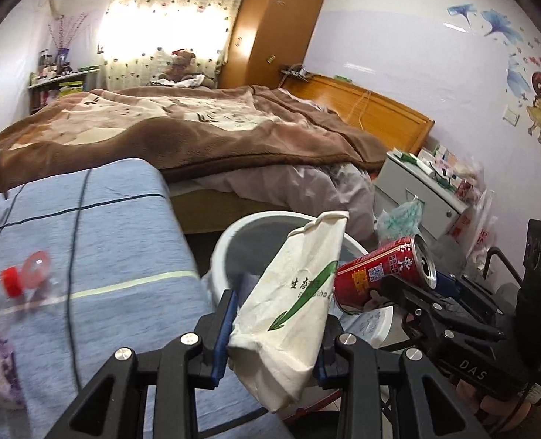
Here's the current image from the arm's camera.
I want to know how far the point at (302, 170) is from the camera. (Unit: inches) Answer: The camera is 27.7in from the point at (302, 170).
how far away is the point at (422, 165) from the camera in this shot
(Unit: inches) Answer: Looks like 30.3in.
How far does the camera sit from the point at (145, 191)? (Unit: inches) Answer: Somewhere near 12.3in.
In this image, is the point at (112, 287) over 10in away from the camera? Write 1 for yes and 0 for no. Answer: 0
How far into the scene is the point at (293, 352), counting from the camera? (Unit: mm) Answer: Around 72mm.
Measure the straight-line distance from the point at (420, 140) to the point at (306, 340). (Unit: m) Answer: Somewhere around 1.308m.
